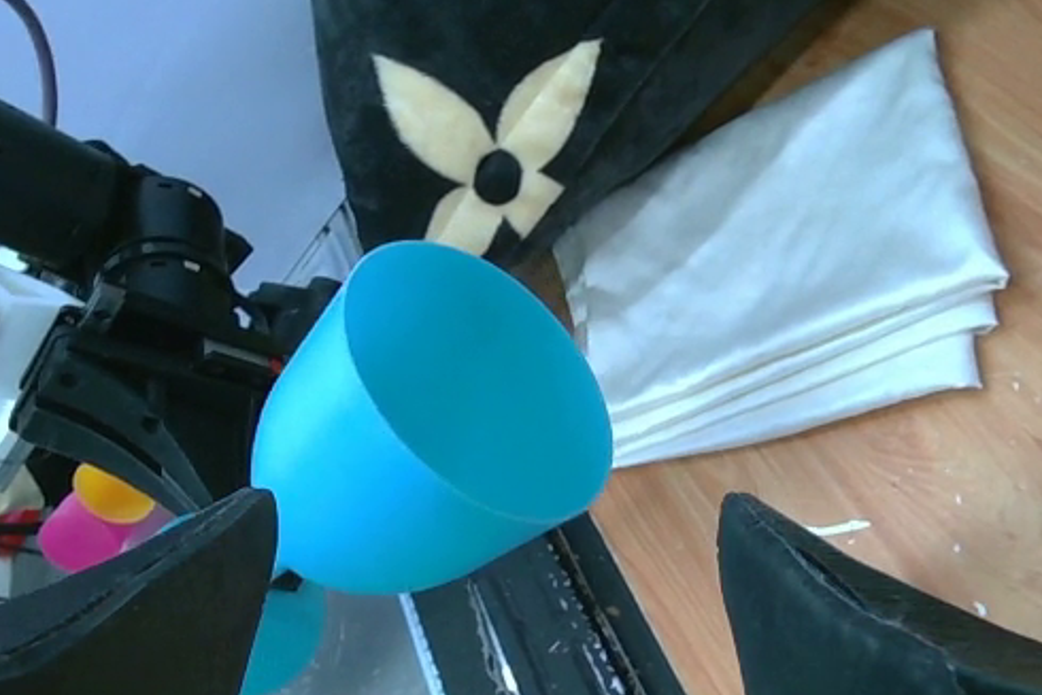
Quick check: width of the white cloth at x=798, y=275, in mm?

about 231 millimeters

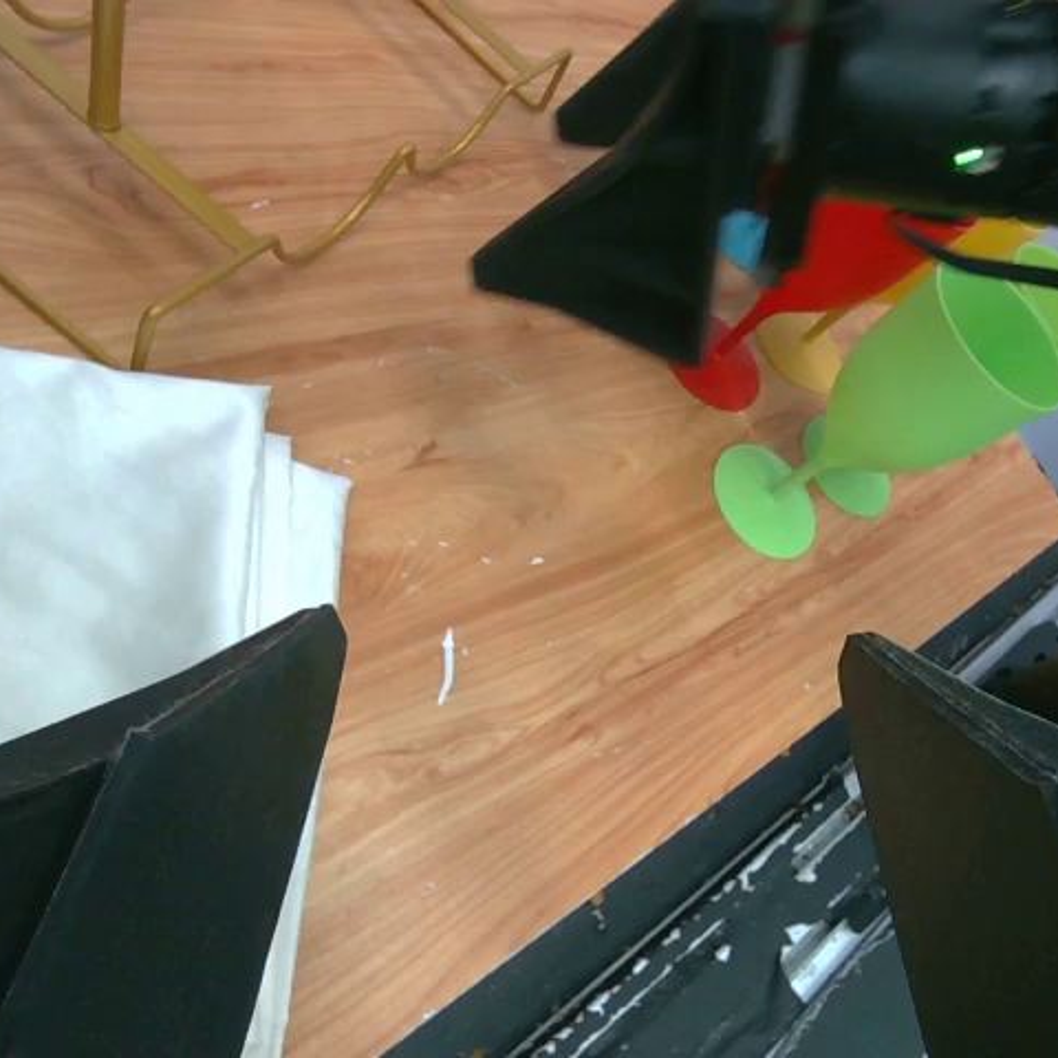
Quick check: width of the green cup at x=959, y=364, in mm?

about 73 millimeters

